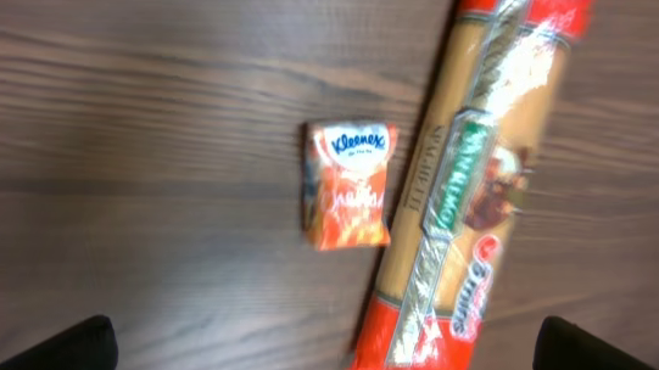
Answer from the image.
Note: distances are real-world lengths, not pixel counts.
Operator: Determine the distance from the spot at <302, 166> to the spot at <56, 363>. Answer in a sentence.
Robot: The estimated distance from the spot at <56, 363> to the spot at <302, 166> is 18.3 cm.
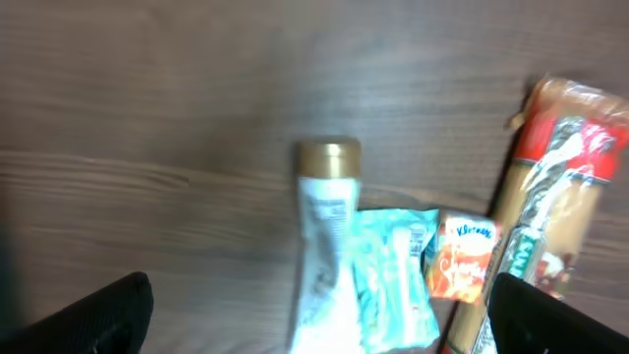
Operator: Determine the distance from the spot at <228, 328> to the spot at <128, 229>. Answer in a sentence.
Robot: The estimated distance from the spot at <128, 229> to the spot at <228, 328> is 12.7 cm.
